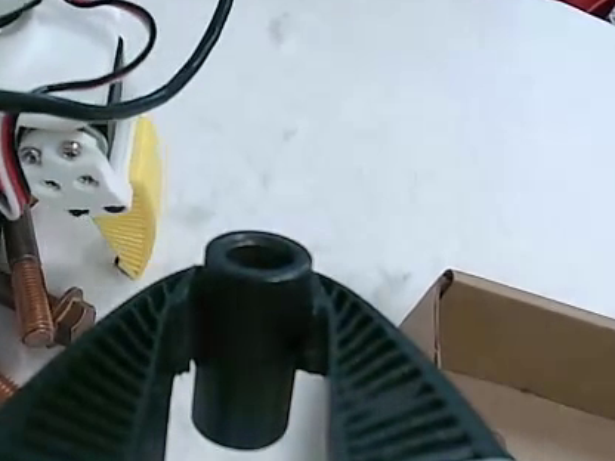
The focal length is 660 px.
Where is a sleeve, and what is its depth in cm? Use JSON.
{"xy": [253, 342], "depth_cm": 12.0}
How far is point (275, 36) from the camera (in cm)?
38.1
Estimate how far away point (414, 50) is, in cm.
40.9
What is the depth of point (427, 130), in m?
0.359
